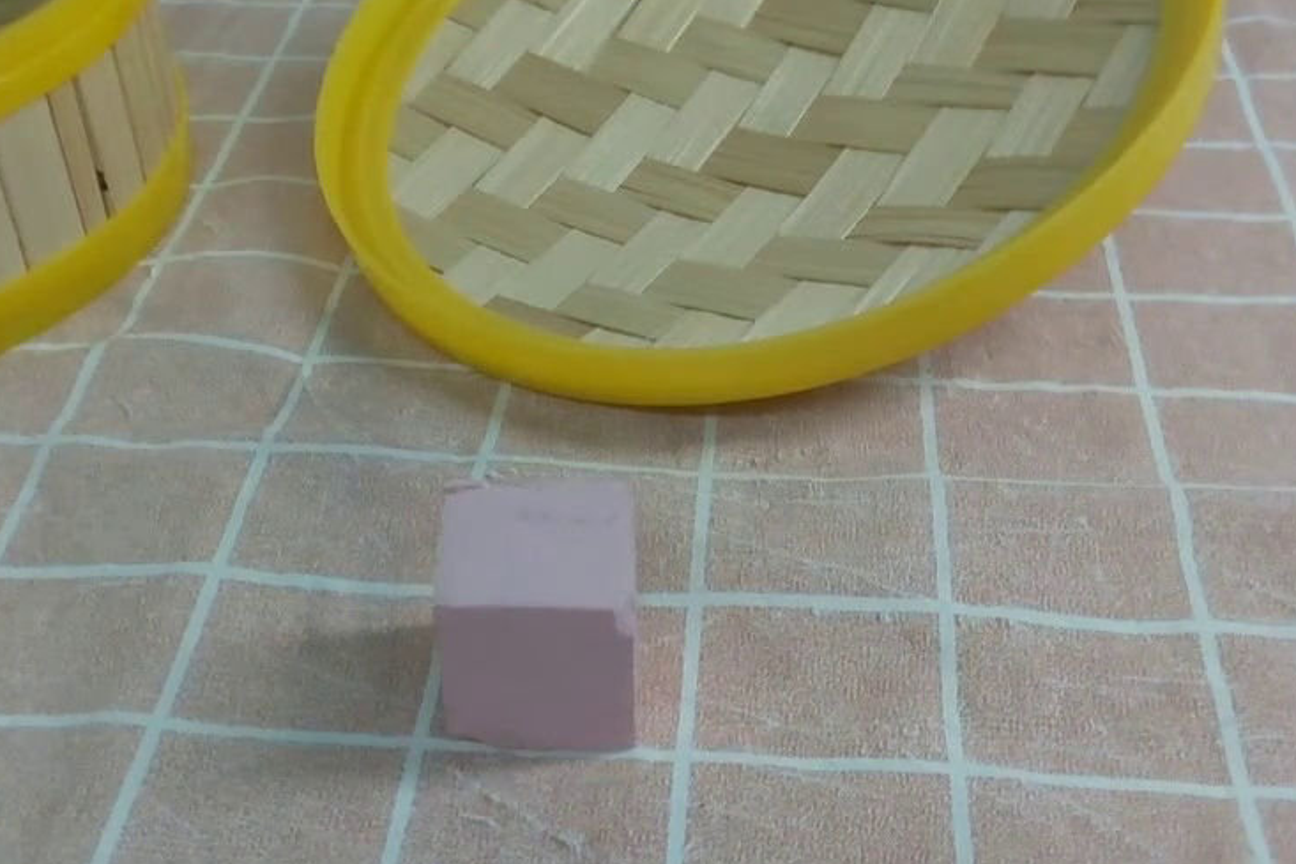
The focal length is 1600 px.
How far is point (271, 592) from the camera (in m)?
0.32
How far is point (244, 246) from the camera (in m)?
0.42
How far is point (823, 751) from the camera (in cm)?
28.7
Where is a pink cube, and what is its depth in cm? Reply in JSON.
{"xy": [540, 612], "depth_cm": 26.5}
